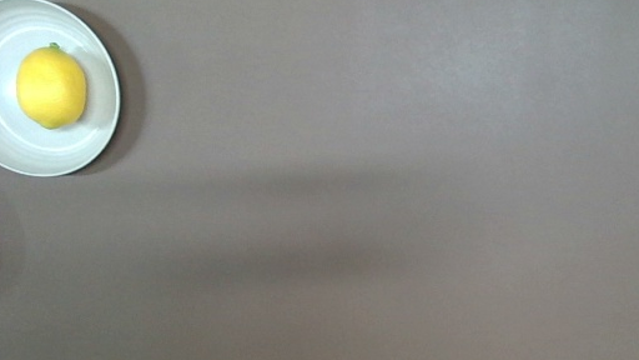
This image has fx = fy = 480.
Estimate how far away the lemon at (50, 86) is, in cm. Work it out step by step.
Actual size ~ 8.1 cm
Edge pixels: (40, 49), (61, 125)
Size in the image = sqrt((61 - 40)**2 + (125 - 49)**2) = 79 px
Depth = focal length * actual size / size in the image = 480 * 8.1 / 79 = 49.2 cm
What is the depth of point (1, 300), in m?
0.62
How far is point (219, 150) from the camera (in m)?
0.58
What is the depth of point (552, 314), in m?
0.61
